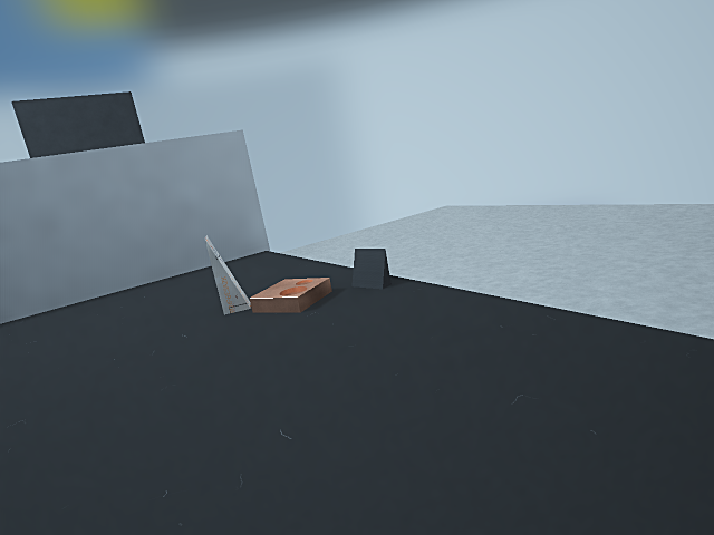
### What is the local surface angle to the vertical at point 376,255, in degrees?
21

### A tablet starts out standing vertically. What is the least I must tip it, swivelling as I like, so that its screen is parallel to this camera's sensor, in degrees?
13

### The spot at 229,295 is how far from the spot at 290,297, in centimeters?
13

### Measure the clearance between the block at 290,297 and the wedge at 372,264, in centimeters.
4

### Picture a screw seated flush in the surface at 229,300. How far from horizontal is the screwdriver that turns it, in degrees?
0

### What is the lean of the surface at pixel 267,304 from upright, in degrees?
0

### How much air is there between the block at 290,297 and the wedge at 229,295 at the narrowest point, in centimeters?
2

